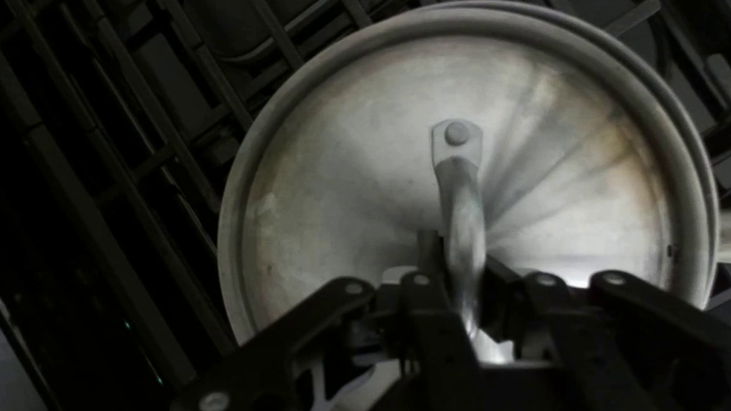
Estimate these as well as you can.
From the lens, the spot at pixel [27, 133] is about 34.2 centimetres away.
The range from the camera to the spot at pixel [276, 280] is 19.2 centimetres.
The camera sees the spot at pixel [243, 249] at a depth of 19.7 centimetres.
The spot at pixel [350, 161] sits 18.7 centimetres from the camera.
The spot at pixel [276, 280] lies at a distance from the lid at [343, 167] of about 5.5 centimetres.
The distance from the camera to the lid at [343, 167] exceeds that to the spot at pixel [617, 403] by 11.3 centimetres.
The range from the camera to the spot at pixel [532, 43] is 17.9 centimetres.
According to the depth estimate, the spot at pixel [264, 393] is 8.6 centimetres from the camera.
